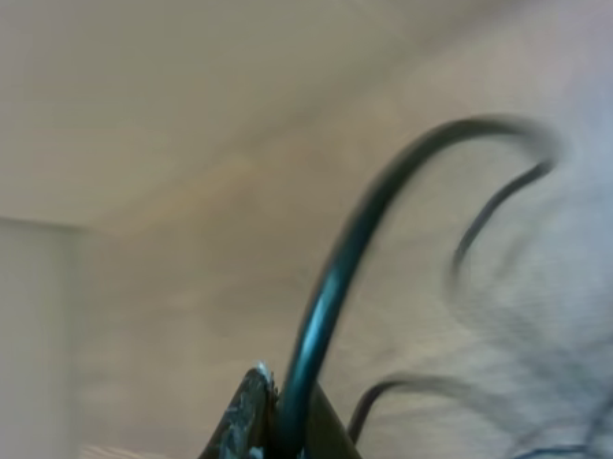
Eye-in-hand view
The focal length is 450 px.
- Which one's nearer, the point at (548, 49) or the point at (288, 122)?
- The point at (548, 49).
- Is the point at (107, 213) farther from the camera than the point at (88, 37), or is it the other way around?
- The point at (107, 213).
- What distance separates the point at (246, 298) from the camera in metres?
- 0.493 m.
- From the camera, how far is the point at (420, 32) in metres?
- 0.380 m.
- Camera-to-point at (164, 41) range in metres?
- 0.360 m.
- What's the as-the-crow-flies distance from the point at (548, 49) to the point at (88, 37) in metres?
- 0.343 m.
